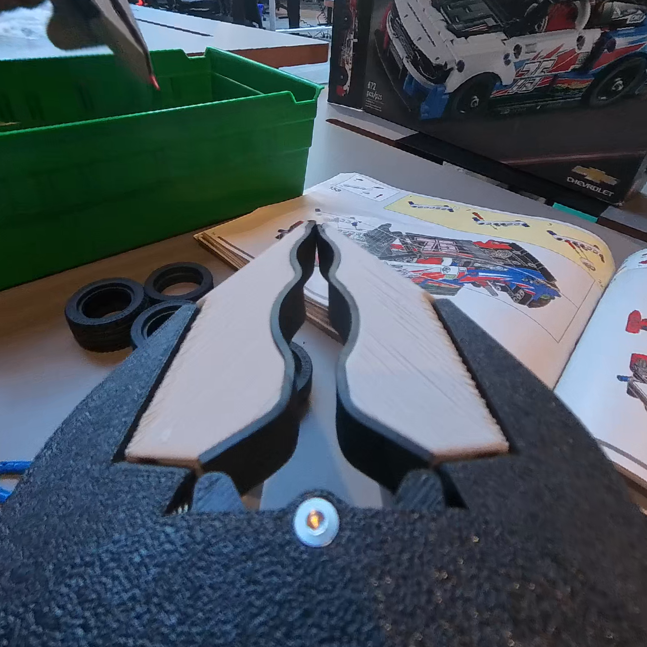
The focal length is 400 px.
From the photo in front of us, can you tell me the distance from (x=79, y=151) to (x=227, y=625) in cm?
26.4

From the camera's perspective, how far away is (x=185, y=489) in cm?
6.3

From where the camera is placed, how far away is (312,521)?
0.058m

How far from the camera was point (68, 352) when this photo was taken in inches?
9.07

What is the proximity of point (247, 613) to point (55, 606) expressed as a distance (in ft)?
0.070

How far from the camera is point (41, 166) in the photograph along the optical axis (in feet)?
0.722

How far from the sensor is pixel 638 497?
0.558 ft

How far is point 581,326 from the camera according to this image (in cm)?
23.9

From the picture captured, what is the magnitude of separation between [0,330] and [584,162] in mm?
522

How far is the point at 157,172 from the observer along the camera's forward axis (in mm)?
265

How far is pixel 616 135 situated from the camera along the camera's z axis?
367 millimetres

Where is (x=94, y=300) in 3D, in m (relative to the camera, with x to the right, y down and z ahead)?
(-0.139, -0.017, 0.239)

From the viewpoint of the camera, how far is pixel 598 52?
13.56 inches

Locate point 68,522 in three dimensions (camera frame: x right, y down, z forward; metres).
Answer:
(-0.035, 0.026, 0.059)

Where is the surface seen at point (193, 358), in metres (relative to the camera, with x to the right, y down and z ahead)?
(-0.027, 0.006, 0.083)
